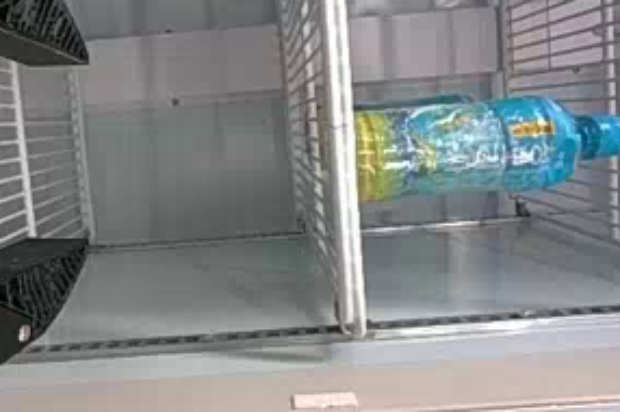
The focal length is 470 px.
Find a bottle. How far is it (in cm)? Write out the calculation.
Position in the image: (508, 146)
Endpoints: (489, 102), (496, 189)
Size in the image = √((496 − 489)² + (189 − 102)²) = 87 px
True size ≈ 6.0 cm
Depth = focal length × true size / size in the image = 470 × 6.0 / 87 = 32.4 cm
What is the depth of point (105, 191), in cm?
64.0
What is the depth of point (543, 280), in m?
0.38
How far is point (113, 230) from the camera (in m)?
0.64
